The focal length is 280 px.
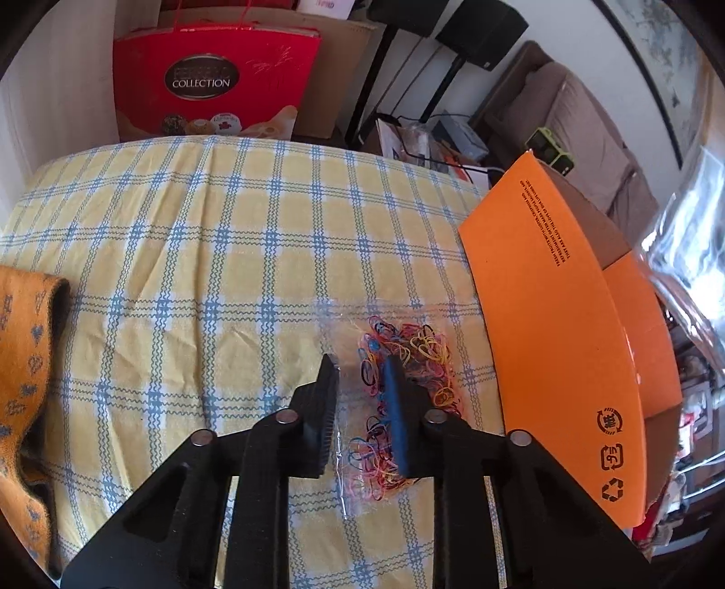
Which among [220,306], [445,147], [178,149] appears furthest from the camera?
[445,147]

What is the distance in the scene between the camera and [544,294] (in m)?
0.138

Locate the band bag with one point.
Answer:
(431, 347)

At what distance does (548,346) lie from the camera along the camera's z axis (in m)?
0.130

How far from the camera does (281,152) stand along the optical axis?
19.5 centimetres

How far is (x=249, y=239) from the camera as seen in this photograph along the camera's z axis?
0.152m

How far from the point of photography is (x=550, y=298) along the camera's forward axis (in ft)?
0.435

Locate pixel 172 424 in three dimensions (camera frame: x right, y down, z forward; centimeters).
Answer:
(-8.2, 5.8, 9.2)

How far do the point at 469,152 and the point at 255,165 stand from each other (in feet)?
2.366

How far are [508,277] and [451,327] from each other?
0.051 m

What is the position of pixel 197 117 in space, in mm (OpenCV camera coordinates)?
(-255, -275, 322)

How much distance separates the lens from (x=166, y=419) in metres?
0.092

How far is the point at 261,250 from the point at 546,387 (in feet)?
0.591

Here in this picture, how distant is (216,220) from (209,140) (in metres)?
0.087

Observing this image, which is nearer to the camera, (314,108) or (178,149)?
(178,149)

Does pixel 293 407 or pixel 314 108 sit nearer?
pixel 293 407

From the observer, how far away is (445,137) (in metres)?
0.800

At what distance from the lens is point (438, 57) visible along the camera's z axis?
0.597 meters
